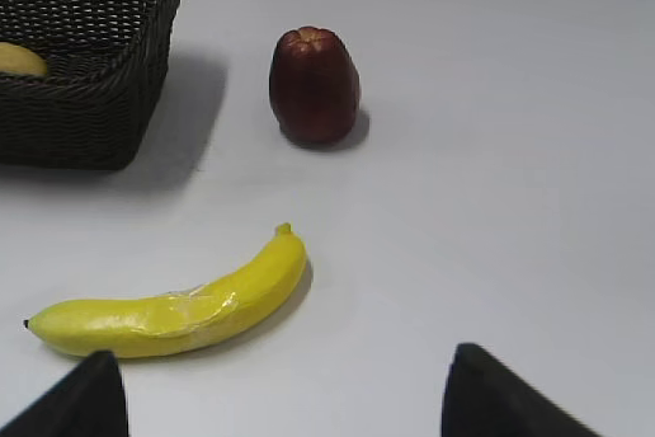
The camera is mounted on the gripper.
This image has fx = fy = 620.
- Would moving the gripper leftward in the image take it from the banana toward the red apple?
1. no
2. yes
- 1
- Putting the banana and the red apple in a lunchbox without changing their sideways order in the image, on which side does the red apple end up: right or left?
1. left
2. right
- 2
